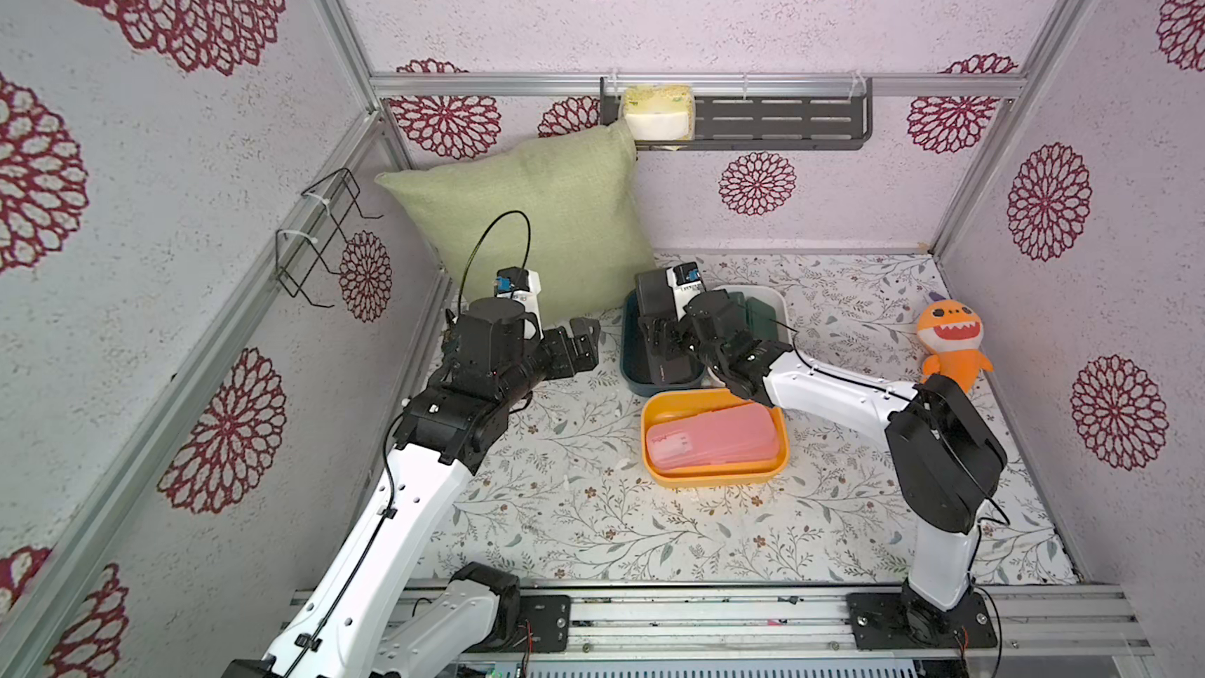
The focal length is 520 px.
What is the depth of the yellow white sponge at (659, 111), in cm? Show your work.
Opposite edges: (624, 111), (694, 111)
Real size: about 12.2 cm
Size in the image = 694 - 624 = 70 px
Depth = focal length * real size / size in the image = 520 * 12.2 / 70 = 90.6 cm
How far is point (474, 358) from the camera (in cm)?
52.2
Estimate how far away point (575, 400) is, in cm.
99.4
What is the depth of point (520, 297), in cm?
63.8
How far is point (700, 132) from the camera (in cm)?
95.2
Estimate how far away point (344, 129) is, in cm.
90.8
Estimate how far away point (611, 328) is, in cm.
110.7
